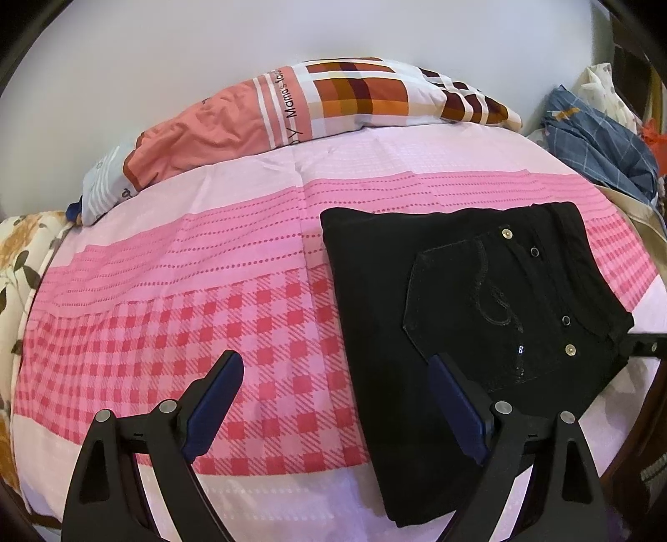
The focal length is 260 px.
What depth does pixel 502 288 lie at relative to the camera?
0.517 feet

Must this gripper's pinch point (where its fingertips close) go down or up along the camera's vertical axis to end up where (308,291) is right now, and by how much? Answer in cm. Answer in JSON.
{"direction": "up", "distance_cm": 2.8}

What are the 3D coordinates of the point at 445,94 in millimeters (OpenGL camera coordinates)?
(234, 396, -392)

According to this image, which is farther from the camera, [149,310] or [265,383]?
[149,310]

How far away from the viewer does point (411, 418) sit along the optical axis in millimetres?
123

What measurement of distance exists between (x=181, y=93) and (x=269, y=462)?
0.623 m

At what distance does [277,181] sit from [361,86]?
0.240 m

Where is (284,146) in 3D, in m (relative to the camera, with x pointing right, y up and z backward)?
(-0.084, 0.233, -0.389)

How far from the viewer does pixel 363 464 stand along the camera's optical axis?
0.127 m

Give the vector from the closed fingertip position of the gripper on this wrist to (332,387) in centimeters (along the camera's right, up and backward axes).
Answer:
(-0.1, -3.4, -3.0)

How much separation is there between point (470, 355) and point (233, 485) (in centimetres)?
17.5

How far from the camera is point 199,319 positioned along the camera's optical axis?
199 millimetres

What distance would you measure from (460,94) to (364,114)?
25.9cm

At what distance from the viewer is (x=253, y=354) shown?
0.178 m

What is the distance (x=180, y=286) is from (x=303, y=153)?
0.269 meters

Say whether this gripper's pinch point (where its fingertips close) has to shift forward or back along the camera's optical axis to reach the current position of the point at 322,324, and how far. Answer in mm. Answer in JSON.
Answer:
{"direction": "forward", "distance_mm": 60}

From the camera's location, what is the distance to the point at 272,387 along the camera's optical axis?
16.2 centimetres

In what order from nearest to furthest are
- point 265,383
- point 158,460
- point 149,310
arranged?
1. point 158,460
2. point 265,383
3. point 149,310

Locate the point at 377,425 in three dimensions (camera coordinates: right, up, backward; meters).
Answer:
(0.025, -0.081, -0.129)

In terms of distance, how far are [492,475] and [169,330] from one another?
9.51 inches

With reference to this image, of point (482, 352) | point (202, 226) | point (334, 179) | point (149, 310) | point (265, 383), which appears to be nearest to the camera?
point (482, 352)

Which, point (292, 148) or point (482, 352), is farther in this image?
point (292, 148)

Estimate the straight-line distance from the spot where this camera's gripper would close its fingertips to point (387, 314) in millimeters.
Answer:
47

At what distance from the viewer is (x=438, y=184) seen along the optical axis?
0.294 meters

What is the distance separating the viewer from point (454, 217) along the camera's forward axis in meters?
0.192

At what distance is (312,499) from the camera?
4.45 inches

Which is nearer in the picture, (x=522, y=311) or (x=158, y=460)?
(x=158, y=460)
